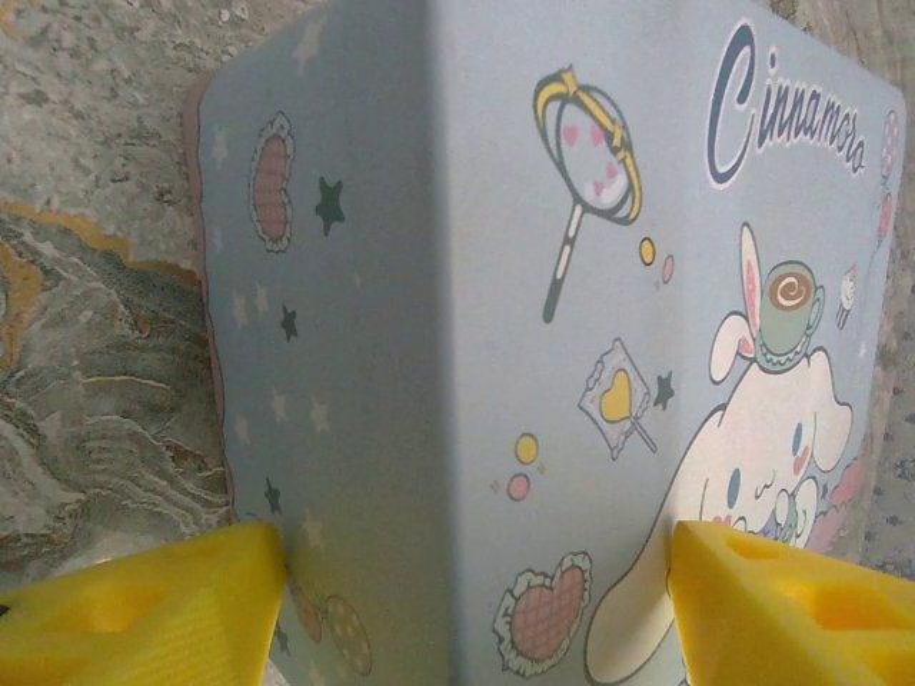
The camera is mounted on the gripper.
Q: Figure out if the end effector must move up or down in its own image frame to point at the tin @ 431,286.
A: Up.
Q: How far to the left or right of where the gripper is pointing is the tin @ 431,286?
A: 0.4cm left.
